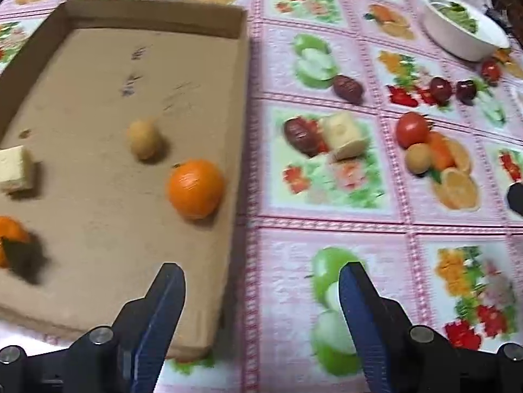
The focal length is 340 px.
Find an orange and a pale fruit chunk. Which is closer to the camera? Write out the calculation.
Orange: at (195, 188), depth ≈ 19.2 cm
Pale fruit chunk: at (342, 134), depth ≈ 24.9 cm
Compare the depths: 19.2 < 24.9
Closer to the camera: orange
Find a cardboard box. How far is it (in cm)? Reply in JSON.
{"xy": [104, 63], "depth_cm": 27.6}
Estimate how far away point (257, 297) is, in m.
0.199
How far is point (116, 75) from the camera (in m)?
0.270
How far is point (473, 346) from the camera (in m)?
0.192
